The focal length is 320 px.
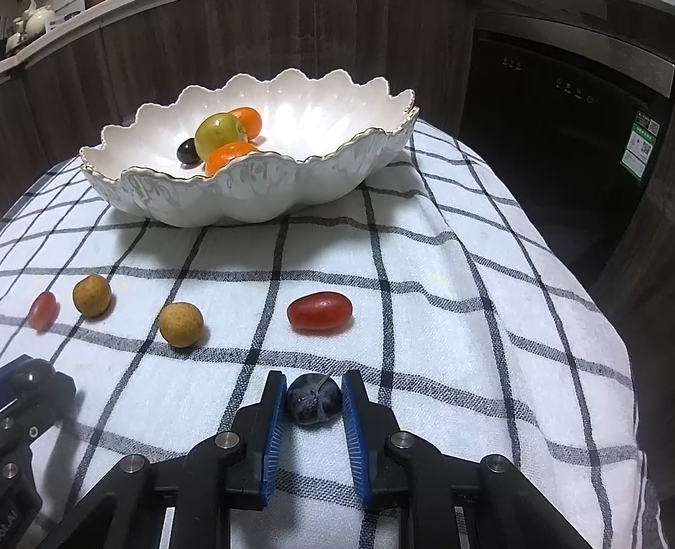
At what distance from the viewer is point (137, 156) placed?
0.823 ft

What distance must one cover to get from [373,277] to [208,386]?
0.102m

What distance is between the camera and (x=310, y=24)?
61.0cm

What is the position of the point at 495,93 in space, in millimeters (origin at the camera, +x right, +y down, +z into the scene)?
(368, -417, 580)

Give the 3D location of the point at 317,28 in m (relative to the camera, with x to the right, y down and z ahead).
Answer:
(-0.036, -0.618, 0.620)

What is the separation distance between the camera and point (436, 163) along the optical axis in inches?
11.04

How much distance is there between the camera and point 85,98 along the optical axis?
2.056 feet

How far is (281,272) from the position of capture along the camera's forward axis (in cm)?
17.9

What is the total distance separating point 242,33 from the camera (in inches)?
23.99

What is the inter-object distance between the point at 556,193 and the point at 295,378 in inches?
21.57

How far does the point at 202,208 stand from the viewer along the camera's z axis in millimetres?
163

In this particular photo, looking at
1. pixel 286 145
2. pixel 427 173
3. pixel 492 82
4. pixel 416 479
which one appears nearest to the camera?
pixel 416 479

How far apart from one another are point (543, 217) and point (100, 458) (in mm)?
666

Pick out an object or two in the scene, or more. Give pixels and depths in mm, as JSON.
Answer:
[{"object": "white scalloped bowl", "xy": [334, 169], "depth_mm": 164}, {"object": "dark grape", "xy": [187, 150], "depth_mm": 260}, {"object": "dusty blue-black grape", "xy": [314, 399], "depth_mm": 112}]

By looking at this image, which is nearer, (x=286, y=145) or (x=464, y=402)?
(x=464, y=402)

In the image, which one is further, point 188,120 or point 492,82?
point 492,82

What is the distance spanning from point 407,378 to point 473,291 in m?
0.059

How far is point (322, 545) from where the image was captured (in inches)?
3.17
